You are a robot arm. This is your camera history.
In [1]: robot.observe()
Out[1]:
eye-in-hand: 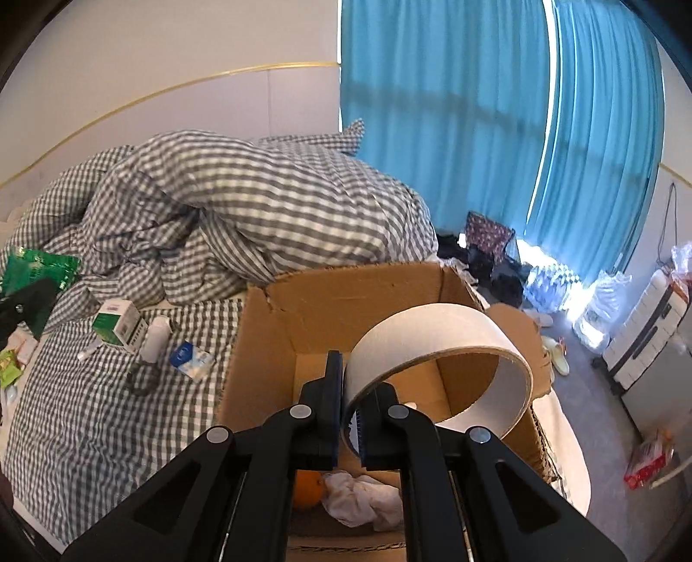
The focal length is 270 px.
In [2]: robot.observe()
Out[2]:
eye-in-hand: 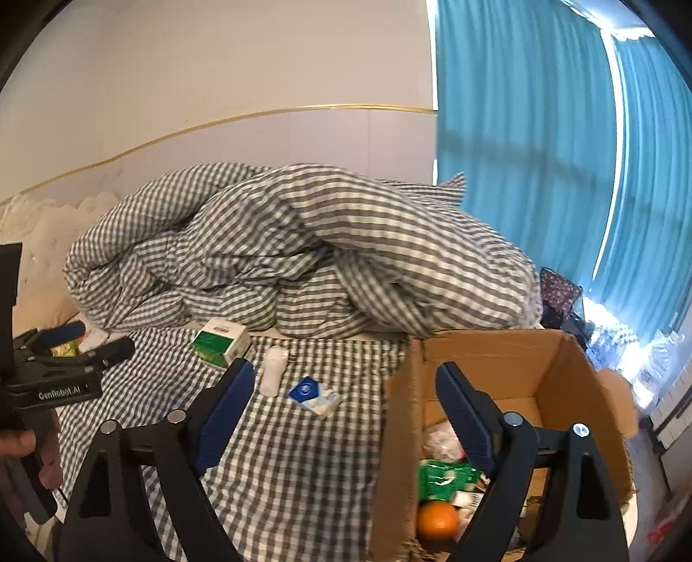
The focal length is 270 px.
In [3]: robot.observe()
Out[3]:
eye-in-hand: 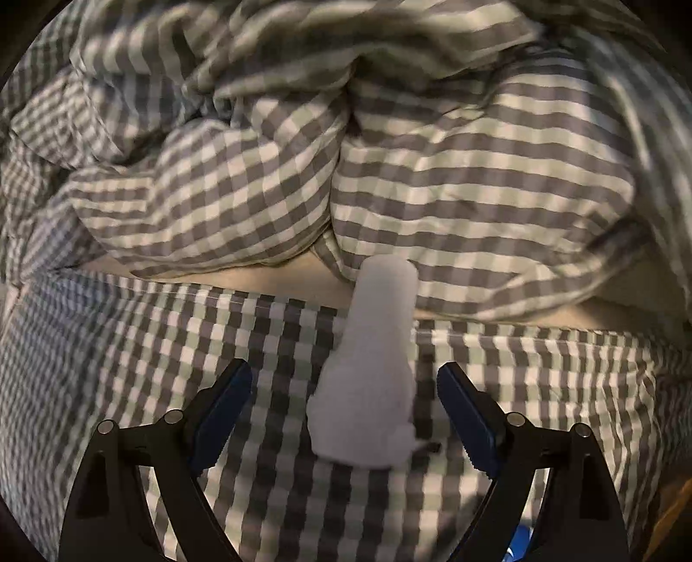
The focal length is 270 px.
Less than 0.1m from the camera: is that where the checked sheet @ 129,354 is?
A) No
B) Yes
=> A)
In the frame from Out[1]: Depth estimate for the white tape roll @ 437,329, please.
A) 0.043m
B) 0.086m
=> B)
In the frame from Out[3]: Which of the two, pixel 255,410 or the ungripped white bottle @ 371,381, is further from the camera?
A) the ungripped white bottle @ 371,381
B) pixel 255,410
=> B)
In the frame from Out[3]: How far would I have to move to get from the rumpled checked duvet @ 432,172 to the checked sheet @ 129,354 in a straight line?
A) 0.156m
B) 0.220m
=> B)
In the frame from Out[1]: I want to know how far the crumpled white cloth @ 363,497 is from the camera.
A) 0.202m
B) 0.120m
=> A)
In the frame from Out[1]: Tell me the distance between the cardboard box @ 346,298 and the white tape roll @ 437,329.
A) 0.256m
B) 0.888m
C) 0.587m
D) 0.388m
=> A)
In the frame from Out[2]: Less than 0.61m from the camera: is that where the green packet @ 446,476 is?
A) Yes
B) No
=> A)
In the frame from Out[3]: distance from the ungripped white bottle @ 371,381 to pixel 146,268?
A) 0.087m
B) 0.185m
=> B)
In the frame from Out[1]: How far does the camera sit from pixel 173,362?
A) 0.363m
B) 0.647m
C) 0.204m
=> A)
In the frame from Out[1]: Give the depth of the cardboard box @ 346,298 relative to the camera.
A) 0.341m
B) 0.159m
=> A)
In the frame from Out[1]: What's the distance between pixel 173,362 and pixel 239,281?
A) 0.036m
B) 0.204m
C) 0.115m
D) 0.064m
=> B)
